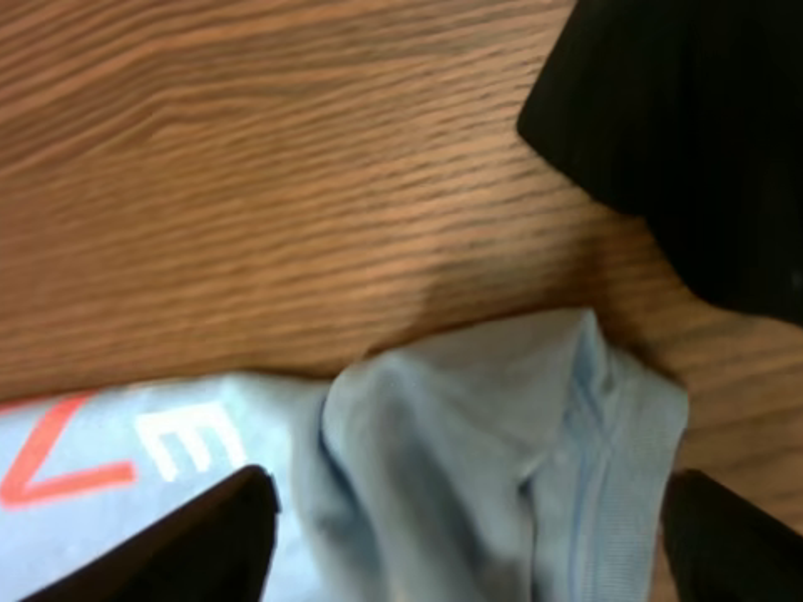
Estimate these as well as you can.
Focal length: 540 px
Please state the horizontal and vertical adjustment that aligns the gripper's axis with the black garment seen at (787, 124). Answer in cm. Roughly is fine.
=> 7 cm right, then 6 cm up
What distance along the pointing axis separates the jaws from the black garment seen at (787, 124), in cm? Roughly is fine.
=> around 5 cm
